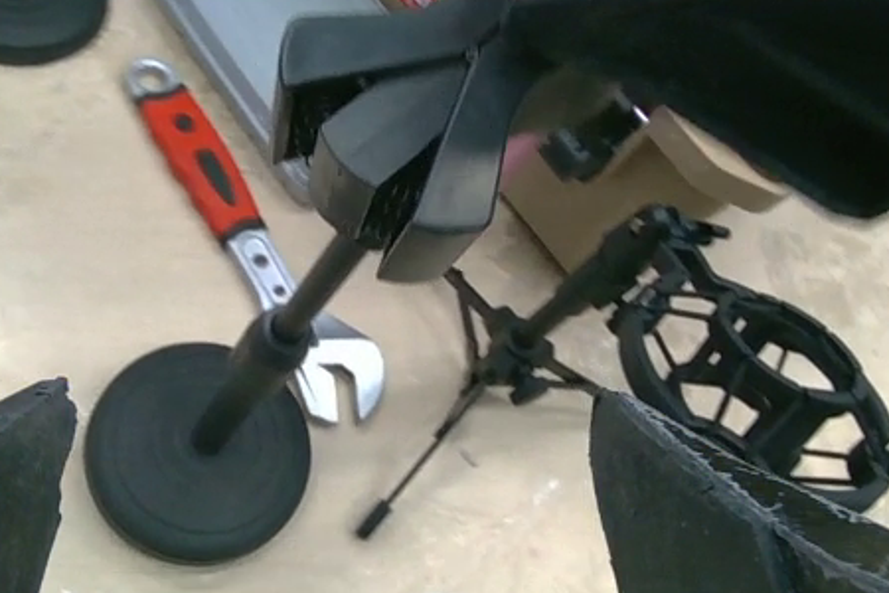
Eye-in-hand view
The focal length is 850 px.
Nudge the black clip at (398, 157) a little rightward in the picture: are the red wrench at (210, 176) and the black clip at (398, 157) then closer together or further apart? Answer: further apart
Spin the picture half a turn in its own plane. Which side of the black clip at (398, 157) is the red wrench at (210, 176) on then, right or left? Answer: right
